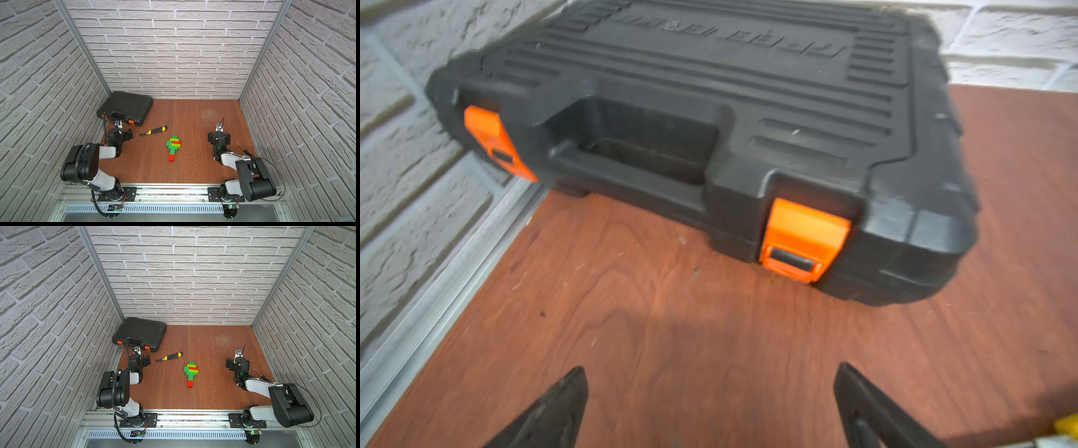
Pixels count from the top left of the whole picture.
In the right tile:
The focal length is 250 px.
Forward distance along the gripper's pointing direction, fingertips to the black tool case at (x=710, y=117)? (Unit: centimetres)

9.8

